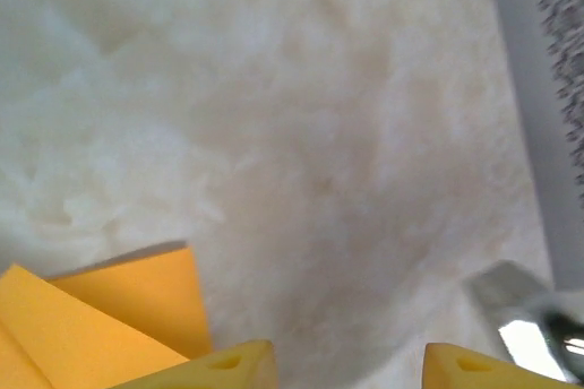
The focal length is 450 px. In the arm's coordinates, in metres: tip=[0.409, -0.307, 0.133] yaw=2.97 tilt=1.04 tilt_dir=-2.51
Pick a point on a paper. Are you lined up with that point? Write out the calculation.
Paper: at (104, 322)
Where the gripper would land if lowered straight down: (120, 333)
Error right in the image ≈ -0.005 m
Error up in the image ≈ 0.004 m
Image right, in the arm's axes = (cos(yaw), sin(yaw)) = (cos(2.97), sin(2.97)) = (-0.985, 0.171)
Image up, in the arm's axes = (-sin(yaw), cos(yaw)) = (-0.171, -0.985)
Move = error right * image right + error up * image up = -0.005 * (-0.985, 0.171) + 0.004 * (-0.171, -0.985) = (0.004, -0.005) m
Target = tip + move = (0.409, -0.307) + (0.004, -0.005) = (0.413, -0.312) m
Length of the move = sqrt(0.004^2 + (-0.005)^2) = 0.006 m
Lined up (within 0.02 m)? 0.006 < 0.02, so yes
